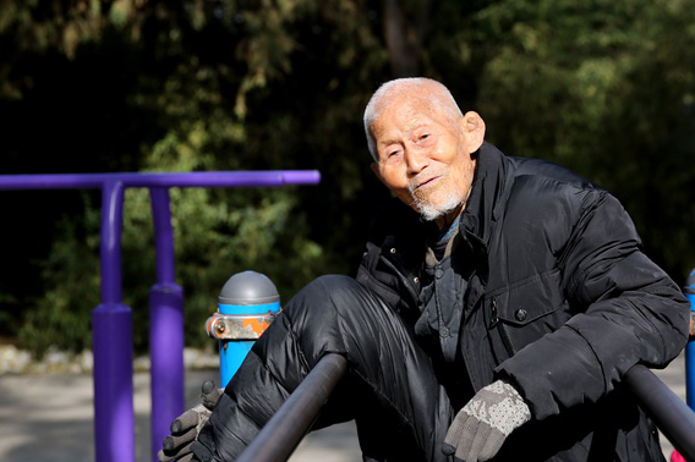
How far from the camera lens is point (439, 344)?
1967 millimetres

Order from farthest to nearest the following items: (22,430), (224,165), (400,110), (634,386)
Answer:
1. (224,165)
2. (22,430)
3. (400,110)
4. (634,386)

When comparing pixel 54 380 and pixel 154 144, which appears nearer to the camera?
pixel 54 380

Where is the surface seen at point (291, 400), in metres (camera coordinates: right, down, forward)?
(-0.08, 0.23, 1.37)

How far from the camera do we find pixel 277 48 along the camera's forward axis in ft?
22.9

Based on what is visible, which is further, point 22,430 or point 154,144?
point 154,144

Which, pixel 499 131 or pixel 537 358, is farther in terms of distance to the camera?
pixel 499 131

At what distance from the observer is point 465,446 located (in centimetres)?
153

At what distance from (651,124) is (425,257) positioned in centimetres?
668

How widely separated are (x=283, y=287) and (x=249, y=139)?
1.29m

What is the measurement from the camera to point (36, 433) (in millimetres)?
5394

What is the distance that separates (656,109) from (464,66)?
5.56 feet

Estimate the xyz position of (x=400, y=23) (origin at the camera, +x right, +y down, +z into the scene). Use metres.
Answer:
(0.40, -1.55, 7.38)

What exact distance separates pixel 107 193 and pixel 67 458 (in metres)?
2.46

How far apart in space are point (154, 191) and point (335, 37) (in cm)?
502

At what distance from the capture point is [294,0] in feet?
23.0

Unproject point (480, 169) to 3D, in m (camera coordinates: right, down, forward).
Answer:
(0.27, -0.12, 1.98)

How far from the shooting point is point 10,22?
24.2 feet

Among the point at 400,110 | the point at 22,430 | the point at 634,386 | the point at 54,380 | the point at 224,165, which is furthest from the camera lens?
the point at 224,165

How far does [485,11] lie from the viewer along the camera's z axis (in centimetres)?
947

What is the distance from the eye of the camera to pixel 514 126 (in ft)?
27.4

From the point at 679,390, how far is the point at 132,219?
14.6 ft

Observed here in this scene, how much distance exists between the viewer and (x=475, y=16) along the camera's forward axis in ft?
30.6
